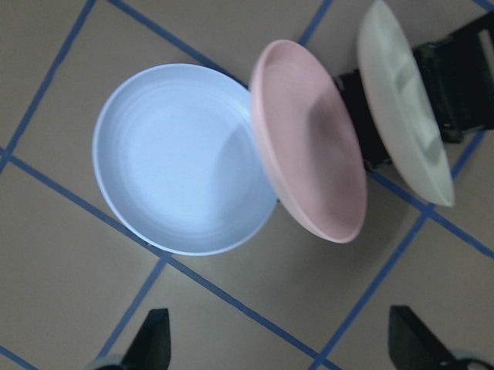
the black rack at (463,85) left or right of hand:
right
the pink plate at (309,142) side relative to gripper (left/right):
right
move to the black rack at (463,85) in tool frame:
9.2 inches to the right, then 5.7 inches up, then 10.7 inches forward
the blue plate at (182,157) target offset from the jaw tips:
3.7 inches to the left, then 2.4 inches up, then 10.9 inches forward
